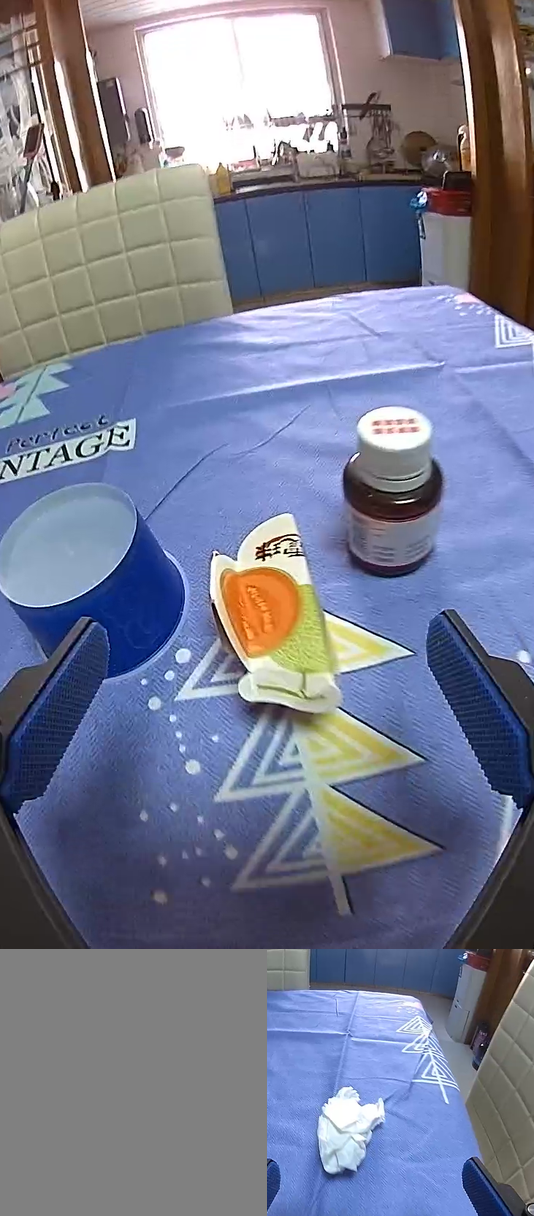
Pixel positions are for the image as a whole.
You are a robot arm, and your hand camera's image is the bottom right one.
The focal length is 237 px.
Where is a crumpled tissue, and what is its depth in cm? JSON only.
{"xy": [349, 1129], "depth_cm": 17.7}
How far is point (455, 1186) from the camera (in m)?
0.19
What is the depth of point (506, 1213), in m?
0.07
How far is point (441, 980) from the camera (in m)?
2.71
